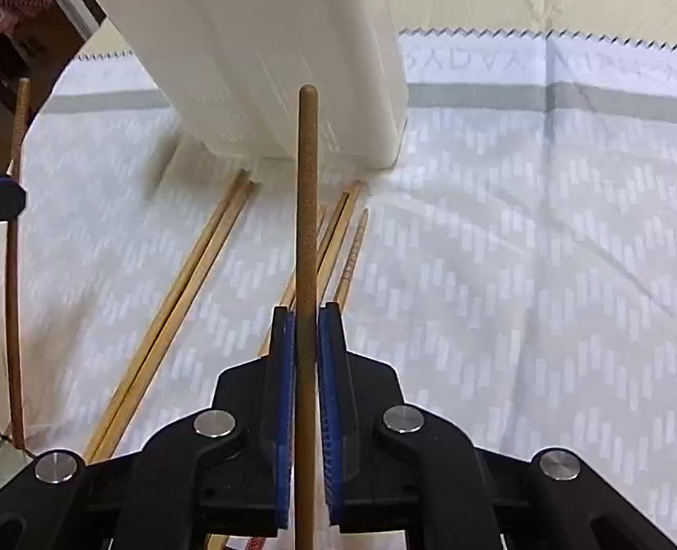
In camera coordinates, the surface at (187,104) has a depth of 275 mm.
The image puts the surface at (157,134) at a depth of 351 mm.
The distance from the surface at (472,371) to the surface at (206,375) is 138 mm.
